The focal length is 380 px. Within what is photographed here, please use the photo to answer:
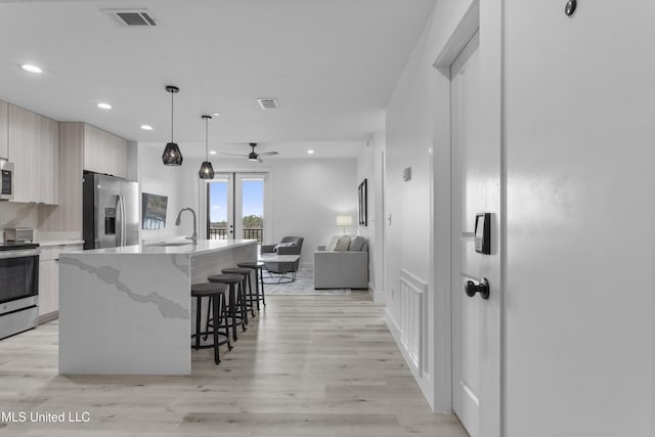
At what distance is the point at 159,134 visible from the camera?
5.86m

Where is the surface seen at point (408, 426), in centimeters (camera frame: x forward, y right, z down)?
(217, 46, 118)

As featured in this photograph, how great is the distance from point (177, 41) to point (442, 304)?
2643mm

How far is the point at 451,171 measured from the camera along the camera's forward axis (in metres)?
2.29

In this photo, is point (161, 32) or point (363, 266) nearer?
point (161, 32)

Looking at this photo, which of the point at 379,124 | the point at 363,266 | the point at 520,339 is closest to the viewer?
the point at 520,339

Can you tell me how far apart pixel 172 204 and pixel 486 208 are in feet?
27.8

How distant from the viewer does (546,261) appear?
43.6 inches

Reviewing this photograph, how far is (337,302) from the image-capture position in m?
5.53

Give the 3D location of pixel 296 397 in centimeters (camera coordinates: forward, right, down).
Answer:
(252, -21, 118)

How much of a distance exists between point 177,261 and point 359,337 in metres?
1.94

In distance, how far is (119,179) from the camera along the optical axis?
5684mm

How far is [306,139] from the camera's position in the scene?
6367 mm

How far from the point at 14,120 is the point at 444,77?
4.77 m

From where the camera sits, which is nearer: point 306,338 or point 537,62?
point 537,62

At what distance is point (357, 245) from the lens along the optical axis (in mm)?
6805

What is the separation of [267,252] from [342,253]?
2.69 m

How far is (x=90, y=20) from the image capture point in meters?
2.56

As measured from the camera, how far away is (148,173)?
25.3 ft

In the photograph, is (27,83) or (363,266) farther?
(363,266)

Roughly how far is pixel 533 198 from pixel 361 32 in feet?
6.79

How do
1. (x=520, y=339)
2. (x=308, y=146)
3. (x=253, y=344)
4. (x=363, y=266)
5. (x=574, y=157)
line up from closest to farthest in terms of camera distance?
(x=574, y=157)
(x=520, y=339)
(x=253, y=344)
(x=363, y=266)
(x=308, y=146)

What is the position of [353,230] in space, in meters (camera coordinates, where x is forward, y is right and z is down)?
(9.21, 0.63, 0.30)
